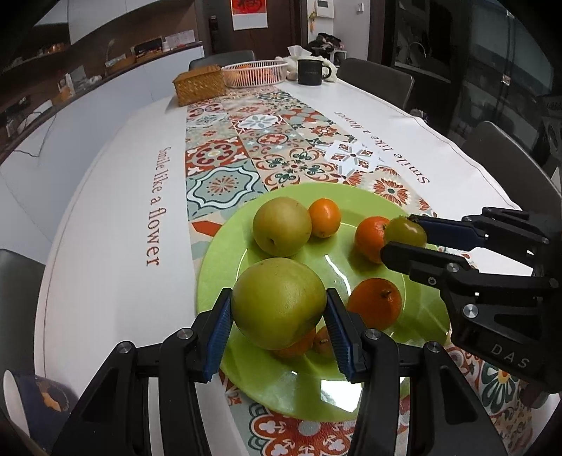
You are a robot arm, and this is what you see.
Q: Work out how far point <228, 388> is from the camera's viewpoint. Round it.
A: The depth is 13 centimeters.
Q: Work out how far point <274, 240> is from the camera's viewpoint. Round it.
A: The depth is 16 centimeters.
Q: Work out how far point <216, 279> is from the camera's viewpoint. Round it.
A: The depth is 16 centimeters.
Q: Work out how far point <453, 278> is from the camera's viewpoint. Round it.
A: The depth is 7 centimeters.
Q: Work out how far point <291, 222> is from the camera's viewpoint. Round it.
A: The depth is 16 centimeters.
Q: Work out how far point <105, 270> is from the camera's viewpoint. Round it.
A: The depth is 19 centimeters.
